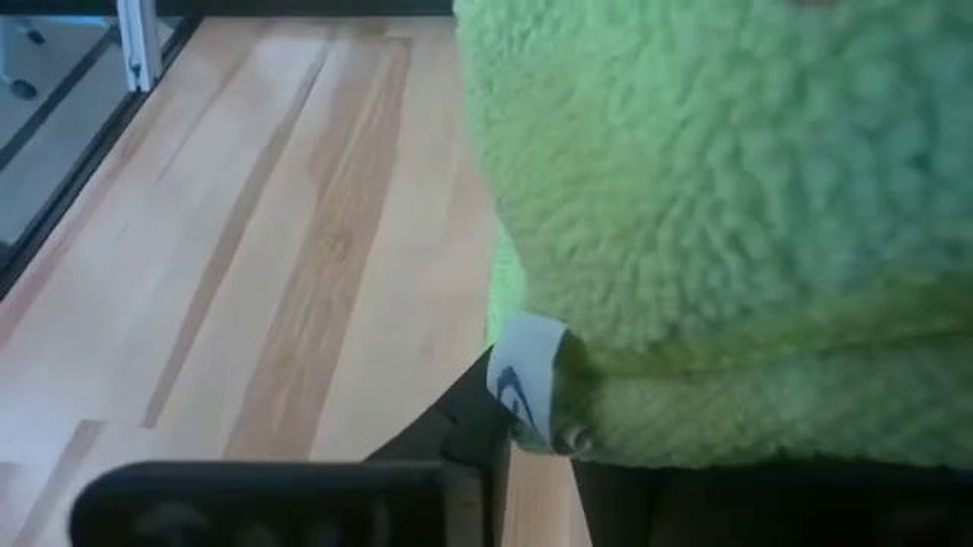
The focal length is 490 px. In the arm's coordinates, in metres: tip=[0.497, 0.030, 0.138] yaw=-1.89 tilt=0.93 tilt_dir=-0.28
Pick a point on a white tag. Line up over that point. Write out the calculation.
White tag: pixel (508, 369)
Going straight down, the gripper lands at: (536, 359)
Error right in the image ≈ -0.006 m
Error up in the image ≈ -0.018 m
Image right, in the arm's axes = (cos(yaw), sin(yaw)) = (cos(-1.89), sin(-1.89)) = (-0.314, -0.949)
Image up, in the arm's axes = (-sin(yaw), cos(yaw)) = (0.949, -0.314)
Move = error right × image right + error up × image up = -0.006 × (-0.314, -0.949) + (-0.018) × (0.949, -0.314) = (-0.015, 0.011) m
New position = tip + move = (0.497, 0.030) + (-0.015, 0.011) = (0.482, 0.041) m
Distance to move = √((-0.015)² + 0.011²) = 0.019 m
Lined up already (within 0.02 m)? 0.019 < 0.02, so yes
